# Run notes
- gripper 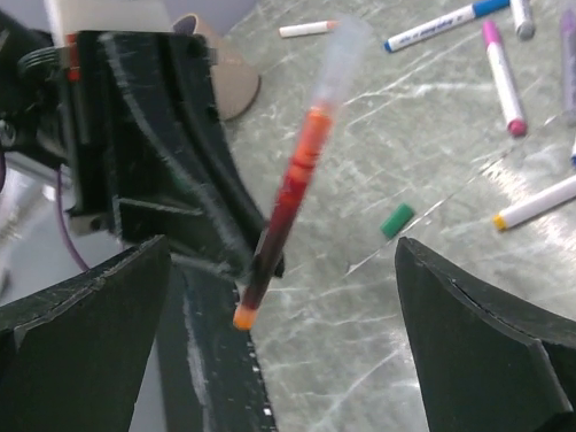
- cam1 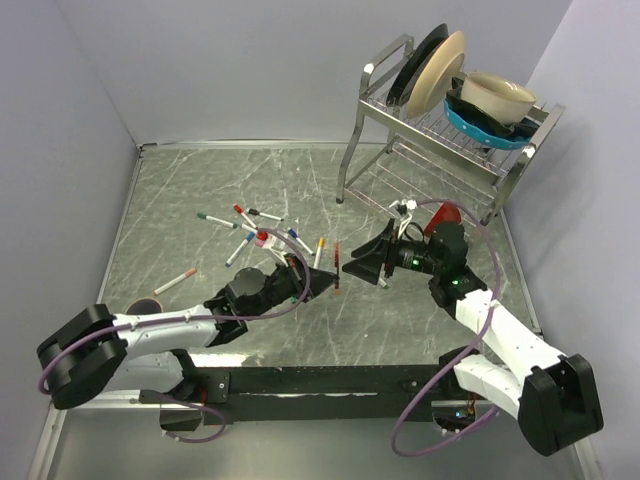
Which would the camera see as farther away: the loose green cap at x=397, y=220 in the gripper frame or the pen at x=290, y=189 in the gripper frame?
the loose green cap

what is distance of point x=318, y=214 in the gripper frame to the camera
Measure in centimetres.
43.6cm

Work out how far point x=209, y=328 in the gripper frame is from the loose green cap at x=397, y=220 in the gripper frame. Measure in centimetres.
22.1cm

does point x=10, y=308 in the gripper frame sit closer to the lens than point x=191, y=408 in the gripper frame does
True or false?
true

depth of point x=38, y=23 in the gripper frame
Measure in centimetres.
65.2cm

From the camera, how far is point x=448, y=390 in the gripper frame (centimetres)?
10.0cm

